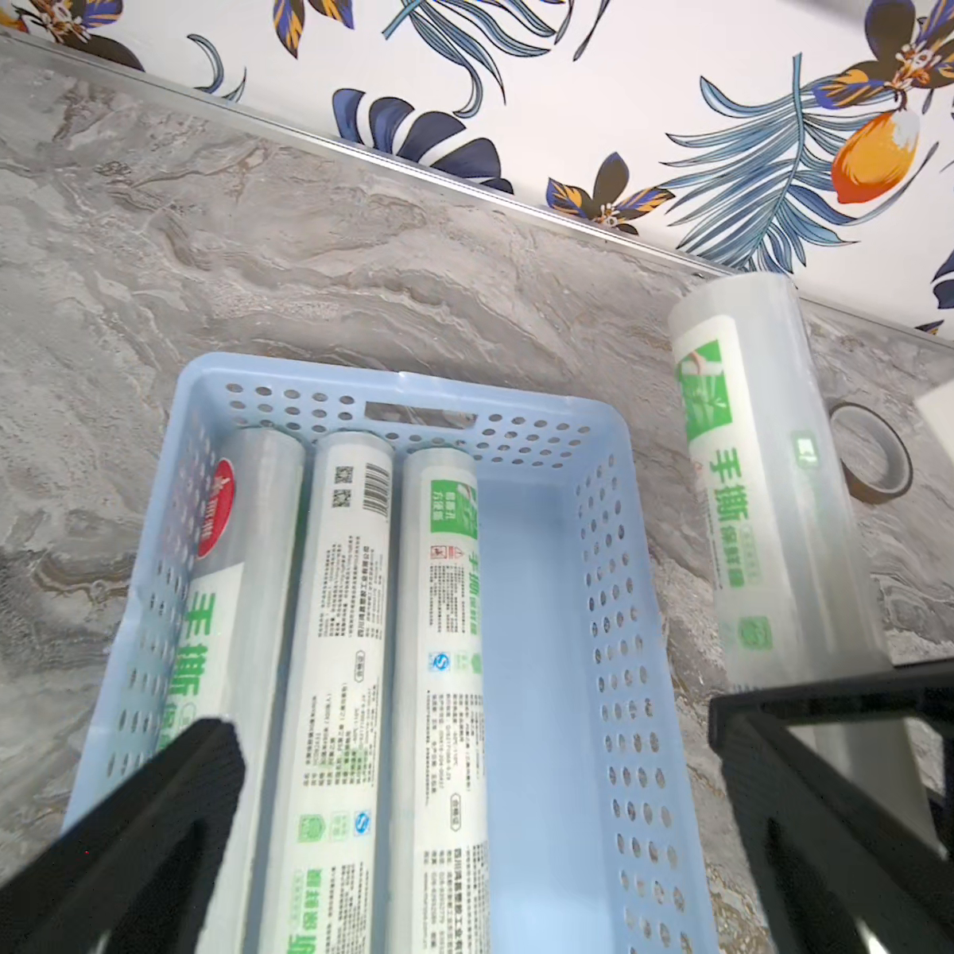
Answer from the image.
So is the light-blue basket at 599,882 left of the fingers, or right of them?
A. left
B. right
B.

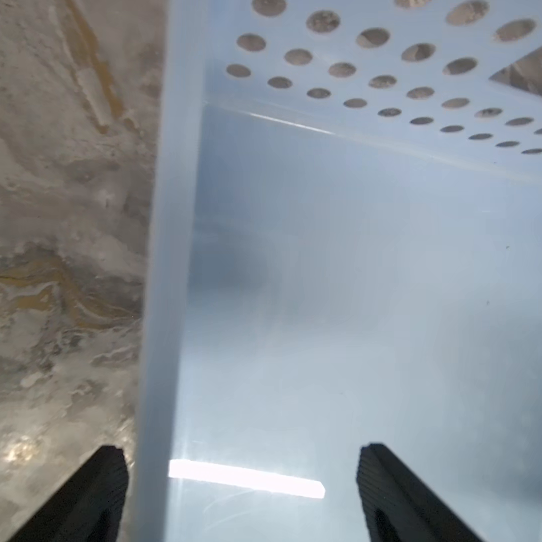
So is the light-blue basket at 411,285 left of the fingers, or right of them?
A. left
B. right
B.

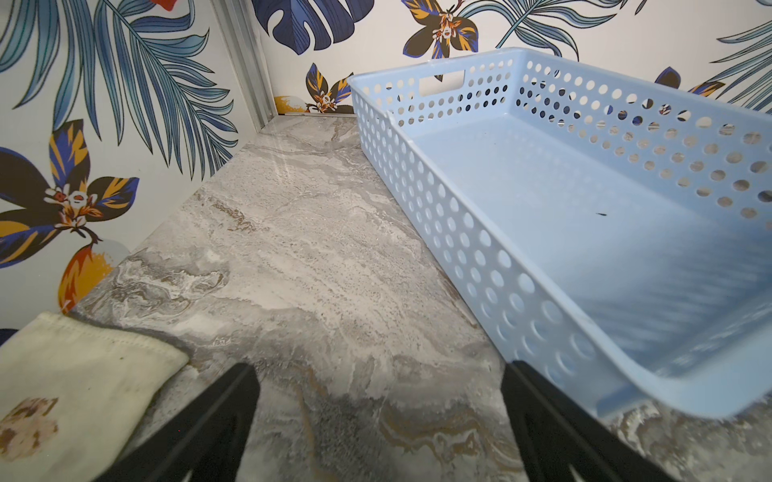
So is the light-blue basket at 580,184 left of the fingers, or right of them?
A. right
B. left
A.

